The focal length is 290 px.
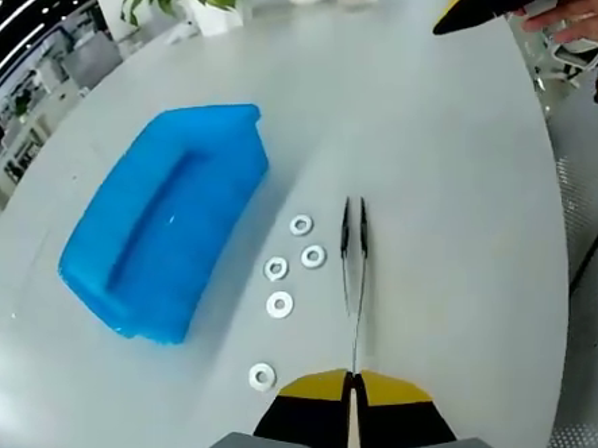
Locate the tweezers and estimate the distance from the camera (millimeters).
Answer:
[365, 240], 175 millimeters

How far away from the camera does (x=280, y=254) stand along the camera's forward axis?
18.9 cm

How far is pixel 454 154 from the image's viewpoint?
7.86 inches

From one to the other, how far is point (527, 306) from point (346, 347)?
113 millimetres

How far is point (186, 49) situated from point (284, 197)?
1.862 ft

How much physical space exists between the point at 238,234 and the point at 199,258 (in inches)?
1.53

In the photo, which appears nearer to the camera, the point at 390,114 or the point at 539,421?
the point at 539,421

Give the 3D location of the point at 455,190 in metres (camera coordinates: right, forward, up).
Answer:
(0.110, 0.181, 0.024)

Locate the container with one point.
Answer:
(231, 145)

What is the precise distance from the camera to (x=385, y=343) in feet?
0.466

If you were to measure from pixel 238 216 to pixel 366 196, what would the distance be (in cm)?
9.5

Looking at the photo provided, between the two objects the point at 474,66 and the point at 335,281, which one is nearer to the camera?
the point at 335,281

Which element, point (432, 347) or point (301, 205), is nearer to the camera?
point (432, 347)

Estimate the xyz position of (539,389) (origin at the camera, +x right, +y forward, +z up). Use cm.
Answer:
(12.9, 9.8, -9.5)

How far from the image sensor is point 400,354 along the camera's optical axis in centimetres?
13.7

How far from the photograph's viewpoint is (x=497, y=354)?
11.9 cm

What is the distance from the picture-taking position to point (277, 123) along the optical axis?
0.270 meters

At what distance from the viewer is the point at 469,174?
18.6 cm

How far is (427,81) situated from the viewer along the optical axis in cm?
26.3
